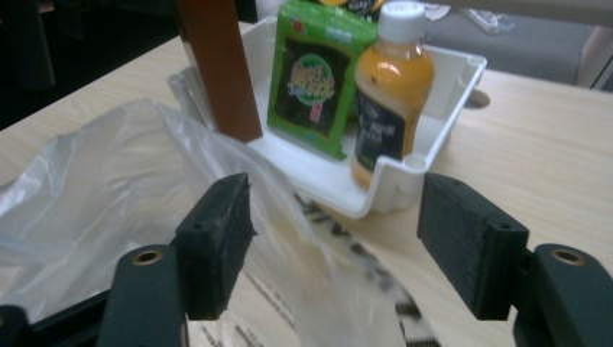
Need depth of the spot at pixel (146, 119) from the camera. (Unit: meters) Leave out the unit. 0.217
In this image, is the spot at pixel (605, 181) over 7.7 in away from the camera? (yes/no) Yes
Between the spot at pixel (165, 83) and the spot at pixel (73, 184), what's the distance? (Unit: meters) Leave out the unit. 0.351
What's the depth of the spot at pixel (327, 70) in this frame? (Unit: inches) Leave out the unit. 12.5
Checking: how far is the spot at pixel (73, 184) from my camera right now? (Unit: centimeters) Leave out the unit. 20.1
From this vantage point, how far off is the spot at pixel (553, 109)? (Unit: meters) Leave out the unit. 0.386
